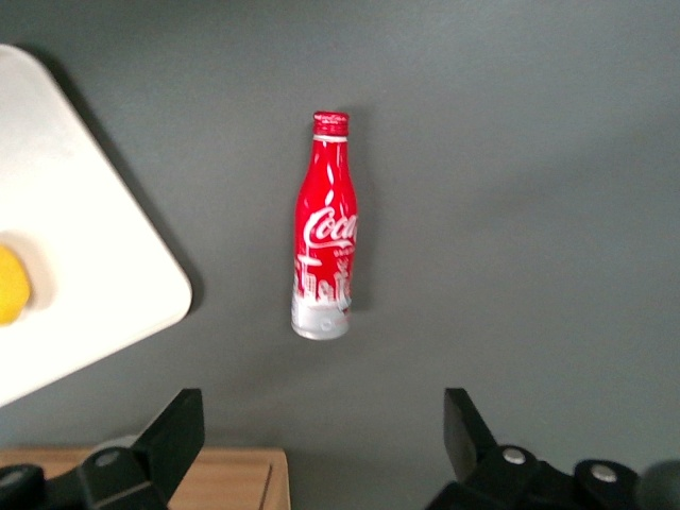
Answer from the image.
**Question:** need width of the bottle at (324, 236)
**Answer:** About 4.9 centimetres

